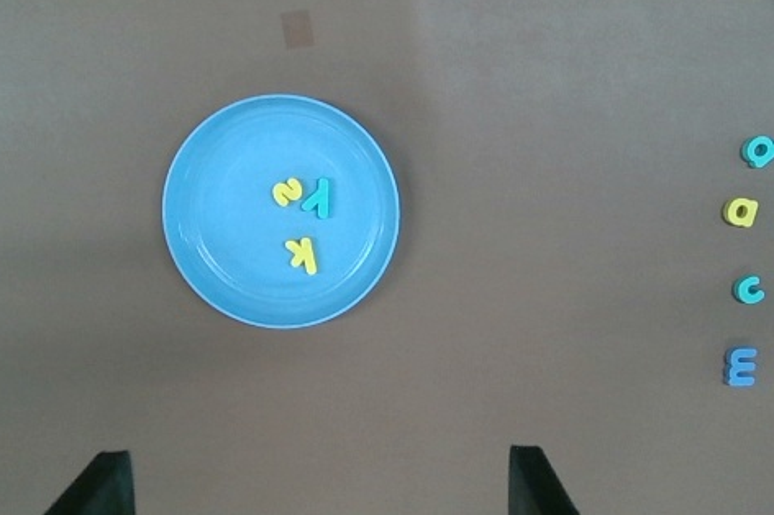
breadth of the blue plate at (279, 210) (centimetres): 19.8
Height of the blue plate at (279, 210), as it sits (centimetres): 2.0
